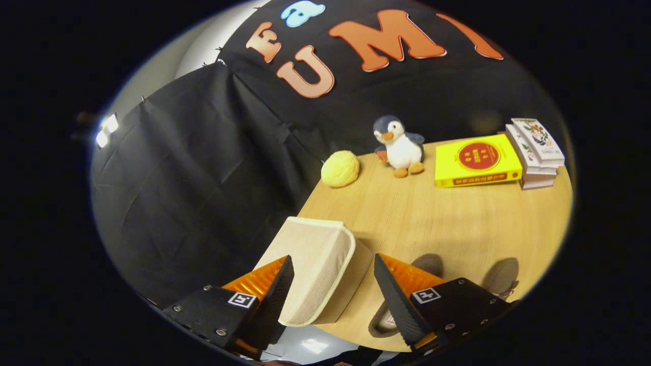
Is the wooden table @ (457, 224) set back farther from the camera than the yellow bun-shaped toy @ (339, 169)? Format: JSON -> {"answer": false}
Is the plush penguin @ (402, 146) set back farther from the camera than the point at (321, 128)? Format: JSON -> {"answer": false}
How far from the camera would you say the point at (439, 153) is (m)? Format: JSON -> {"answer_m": 0.44}
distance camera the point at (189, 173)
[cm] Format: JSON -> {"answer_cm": 62}
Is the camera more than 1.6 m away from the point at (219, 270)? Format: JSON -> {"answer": false}
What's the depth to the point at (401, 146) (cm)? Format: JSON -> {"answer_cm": 48}
